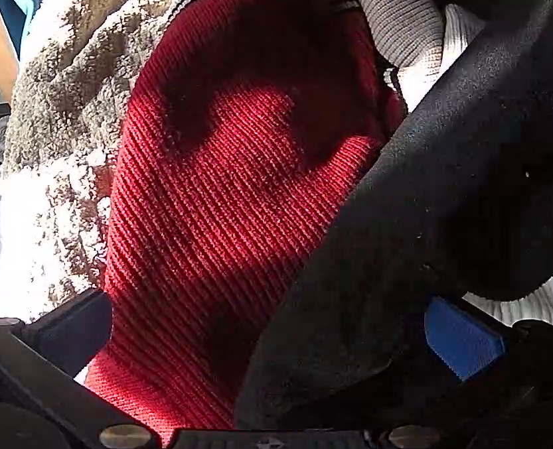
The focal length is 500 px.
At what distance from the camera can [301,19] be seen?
0.340 metres

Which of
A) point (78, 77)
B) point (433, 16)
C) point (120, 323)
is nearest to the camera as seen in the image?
point (120, 323)

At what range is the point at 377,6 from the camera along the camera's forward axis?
356mm

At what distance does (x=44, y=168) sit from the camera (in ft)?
0.913

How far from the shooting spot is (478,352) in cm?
10.5

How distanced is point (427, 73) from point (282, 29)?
0.109m

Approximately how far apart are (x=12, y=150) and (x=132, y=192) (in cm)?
11.3

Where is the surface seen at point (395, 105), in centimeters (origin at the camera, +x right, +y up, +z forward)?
(9.0, 8.8, 35.6)

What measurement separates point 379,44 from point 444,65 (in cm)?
5.7

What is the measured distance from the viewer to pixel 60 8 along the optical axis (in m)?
0.347

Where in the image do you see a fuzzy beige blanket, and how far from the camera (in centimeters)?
(67,111), 30.7 centimeters

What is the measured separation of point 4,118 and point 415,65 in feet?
3.250

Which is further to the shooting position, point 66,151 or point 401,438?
point 66,151

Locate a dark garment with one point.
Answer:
(498, 150)

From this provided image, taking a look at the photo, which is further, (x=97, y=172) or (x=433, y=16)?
(x=433, y=16)

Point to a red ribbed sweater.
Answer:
[239,164]

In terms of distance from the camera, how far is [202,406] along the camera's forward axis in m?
0.238

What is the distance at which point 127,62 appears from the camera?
1.088 feet

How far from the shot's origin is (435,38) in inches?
13.57

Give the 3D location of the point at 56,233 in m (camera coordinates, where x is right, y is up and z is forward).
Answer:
(-0.123, -0.007, 0.258)
